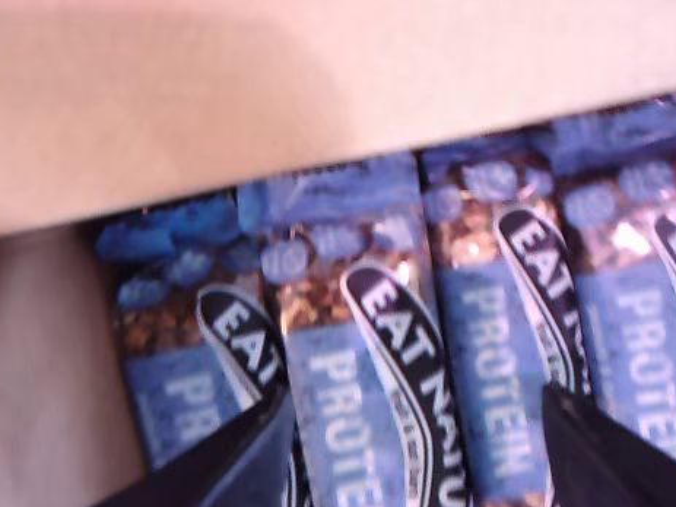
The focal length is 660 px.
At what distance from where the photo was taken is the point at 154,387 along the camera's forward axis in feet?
0.55

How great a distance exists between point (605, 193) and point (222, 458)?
11.7 cm

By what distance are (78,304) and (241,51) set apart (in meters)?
0.09

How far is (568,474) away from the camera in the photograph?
11.1 cm

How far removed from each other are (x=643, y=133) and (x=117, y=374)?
5.71 inches

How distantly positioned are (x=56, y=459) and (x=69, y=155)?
65 millimetres

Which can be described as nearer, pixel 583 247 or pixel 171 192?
pixel 171 192

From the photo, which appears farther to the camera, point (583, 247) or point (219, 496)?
point (583, 247)

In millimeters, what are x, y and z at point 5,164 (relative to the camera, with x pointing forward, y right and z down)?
(106, -51, -14)

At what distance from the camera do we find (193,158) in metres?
0.10

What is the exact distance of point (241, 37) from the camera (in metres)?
0.09

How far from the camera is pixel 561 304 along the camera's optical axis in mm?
170

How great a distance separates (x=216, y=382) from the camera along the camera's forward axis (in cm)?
16.4

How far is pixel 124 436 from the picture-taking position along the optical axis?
0.537ft

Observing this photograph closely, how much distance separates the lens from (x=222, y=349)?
0.535ft

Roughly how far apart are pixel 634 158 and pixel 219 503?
0.13 metres

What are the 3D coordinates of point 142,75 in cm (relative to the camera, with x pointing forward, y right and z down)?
(9.7, -2.7, -2.5)

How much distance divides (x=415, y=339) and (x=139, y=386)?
0.07m

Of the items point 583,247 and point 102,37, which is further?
point 583,247

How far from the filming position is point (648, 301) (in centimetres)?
16.6

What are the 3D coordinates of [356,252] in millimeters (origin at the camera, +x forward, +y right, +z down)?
(160, 5, 0)
